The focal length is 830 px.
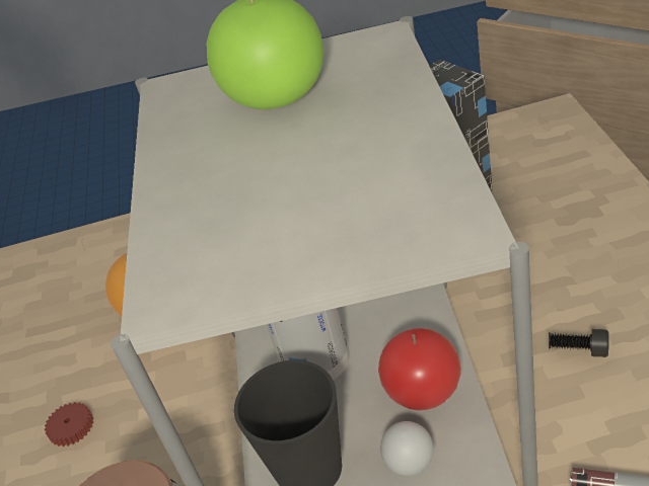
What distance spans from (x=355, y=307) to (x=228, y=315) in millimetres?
400

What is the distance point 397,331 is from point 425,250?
1.170 feet

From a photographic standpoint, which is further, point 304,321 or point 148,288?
point 304,321

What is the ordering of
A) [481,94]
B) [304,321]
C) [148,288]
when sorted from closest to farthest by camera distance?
[148,288], [304,321], [481,94]

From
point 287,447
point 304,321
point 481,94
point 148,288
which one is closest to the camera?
point 148,288

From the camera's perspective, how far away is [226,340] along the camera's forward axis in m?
0.842

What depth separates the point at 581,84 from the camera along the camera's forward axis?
139.9 centimetres

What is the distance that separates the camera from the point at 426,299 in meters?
0.816

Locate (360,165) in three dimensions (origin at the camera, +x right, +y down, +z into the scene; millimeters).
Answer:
(22, -48, 514)

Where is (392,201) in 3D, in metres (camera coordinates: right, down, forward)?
(0.040, -0.024, 0.481)

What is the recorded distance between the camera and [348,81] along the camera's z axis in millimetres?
595

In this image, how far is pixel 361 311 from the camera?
0.820 meters

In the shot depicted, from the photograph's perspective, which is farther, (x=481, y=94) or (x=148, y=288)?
(x=481, y=94)

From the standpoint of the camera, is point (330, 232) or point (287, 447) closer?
point (330, 232)

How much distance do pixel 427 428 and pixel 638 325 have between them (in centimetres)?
22.5

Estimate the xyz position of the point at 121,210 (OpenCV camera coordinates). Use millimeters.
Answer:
(-592, -96, 2421)

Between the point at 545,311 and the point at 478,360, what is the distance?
0.088 metres

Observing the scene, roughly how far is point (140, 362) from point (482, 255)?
0.191 meters

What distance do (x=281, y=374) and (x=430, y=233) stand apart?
0.847 ft

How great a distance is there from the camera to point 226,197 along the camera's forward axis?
1.690 feet

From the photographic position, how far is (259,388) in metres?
0.663

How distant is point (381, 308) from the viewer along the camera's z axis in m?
0.818

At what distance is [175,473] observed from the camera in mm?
731
